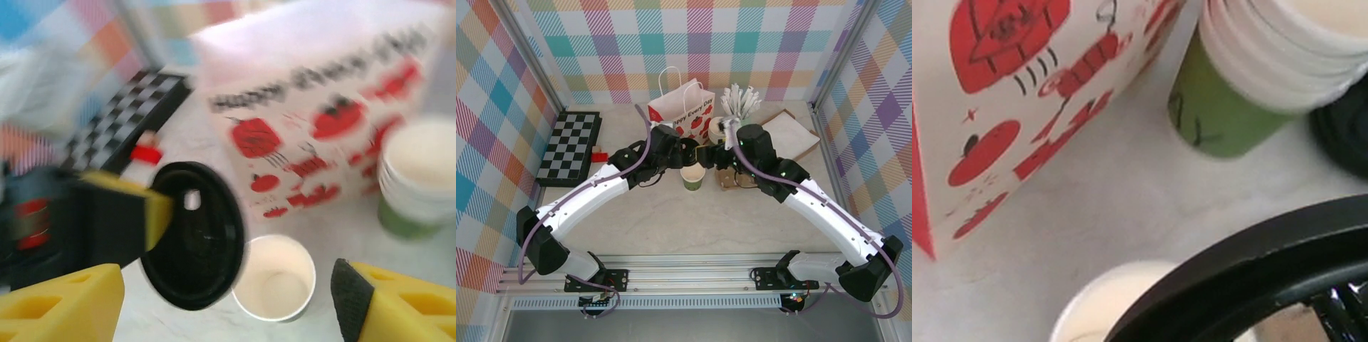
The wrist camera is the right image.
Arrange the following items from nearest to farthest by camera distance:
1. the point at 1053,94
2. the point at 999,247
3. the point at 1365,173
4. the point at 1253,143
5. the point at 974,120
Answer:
the point at 974,120, the point at 1053,94, the point at 999,247, the point at 1253,143, the point at 1365,173

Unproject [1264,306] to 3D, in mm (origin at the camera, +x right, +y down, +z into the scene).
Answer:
(15, 16, 71)

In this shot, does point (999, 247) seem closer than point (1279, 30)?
No

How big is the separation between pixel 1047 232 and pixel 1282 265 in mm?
289

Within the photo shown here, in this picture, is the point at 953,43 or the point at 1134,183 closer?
the point at 953,43

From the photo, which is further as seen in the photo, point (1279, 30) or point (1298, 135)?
point (1298, 135)

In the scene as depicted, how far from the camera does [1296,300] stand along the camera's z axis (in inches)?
2.85

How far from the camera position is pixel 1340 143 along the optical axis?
0.41 metres

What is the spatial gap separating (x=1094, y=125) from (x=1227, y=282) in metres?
0.32

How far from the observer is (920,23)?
14.1 centimetres

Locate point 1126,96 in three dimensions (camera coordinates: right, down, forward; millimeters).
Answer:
(-10, -50, 407)

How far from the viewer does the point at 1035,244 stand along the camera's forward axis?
34.7 centimetres

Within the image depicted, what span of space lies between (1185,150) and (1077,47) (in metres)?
0.18

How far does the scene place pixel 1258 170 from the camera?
1.351 ft

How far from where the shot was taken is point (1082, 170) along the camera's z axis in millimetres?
375

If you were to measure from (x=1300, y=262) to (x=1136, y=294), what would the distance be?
7.02 inches

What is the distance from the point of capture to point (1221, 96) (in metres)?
0.33

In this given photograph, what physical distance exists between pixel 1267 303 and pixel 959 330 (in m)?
0.28

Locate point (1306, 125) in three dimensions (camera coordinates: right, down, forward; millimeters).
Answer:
(120, -33, 439)

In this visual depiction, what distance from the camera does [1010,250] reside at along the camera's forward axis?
0.34 m

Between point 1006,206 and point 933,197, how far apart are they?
0.363 ft

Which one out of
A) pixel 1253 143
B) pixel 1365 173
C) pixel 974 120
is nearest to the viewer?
pixel 974 120

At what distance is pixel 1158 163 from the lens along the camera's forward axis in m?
0.39
